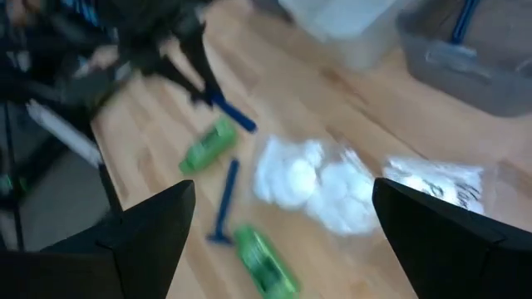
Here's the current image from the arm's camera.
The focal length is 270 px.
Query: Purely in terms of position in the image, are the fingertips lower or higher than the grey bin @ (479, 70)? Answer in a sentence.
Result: The fingertips are lower in the image.
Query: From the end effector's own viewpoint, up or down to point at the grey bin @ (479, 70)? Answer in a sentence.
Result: From the wrist cam's viewpoint, getting the tool on the grey bin @ (479, 70) means going up.
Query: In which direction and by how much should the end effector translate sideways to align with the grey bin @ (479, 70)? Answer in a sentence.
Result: The off-center distance of the grey bin @ (479, 70) from the gripper centerline is 0.162 m to the right.
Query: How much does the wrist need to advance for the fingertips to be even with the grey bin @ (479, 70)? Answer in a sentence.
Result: The remaining forward travel before the fingers are even with the grey bin @ (479, 70) is 0.129 m.
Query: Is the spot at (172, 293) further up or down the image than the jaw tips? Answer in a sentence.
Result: In the image, the spot at (172, 293) appears further down.
